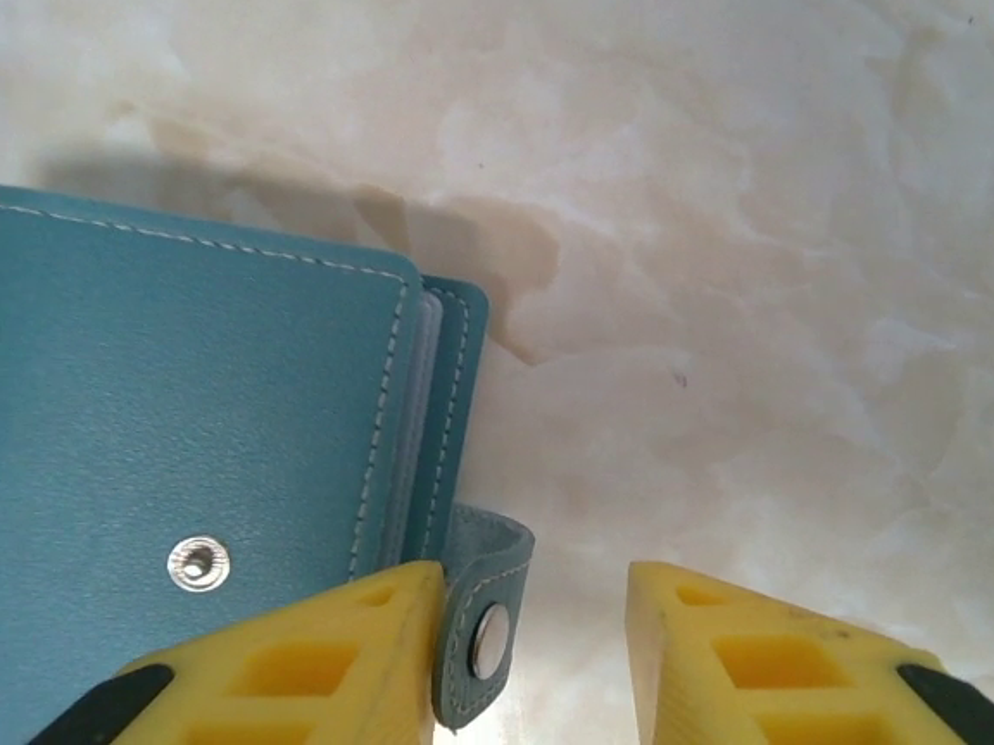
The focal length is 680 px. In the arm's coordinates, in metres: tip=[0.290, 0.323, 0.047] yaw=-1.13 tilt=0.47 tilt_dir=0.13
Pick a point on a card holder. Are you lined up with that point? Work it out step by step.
Card holder: pixel (251, 392)
Where the gripper would land: (520, 553)
Offset right in the picture ≈ -0.042 m
Offset up in the picture ≈ 0.028 m
Picture right, in the arm's axes = (cos(yaw), sin(yaw)) = (cos(-1.13), sin(-1.13)) = (0.427, -0.904)
Picture up, in the arm's axes = (-sin(yaw), cos(yaw)) = (0.904, 0.427)
Move = offset right × picture right + offset up × picture up = -0.042 × (0.427, -0.904) + 0.028 × (0.904, 0.427) = (0.007, 0.050) m
New position = tip + move = (0.290, 0.323) + (0.007, 0.050) = (0.297, 0.373) m
Distance to move = √(0.007² + 0.050²) = 0.050 m
Lined up (within 0.02 m)? 0.050 ≥ 0.02, so no
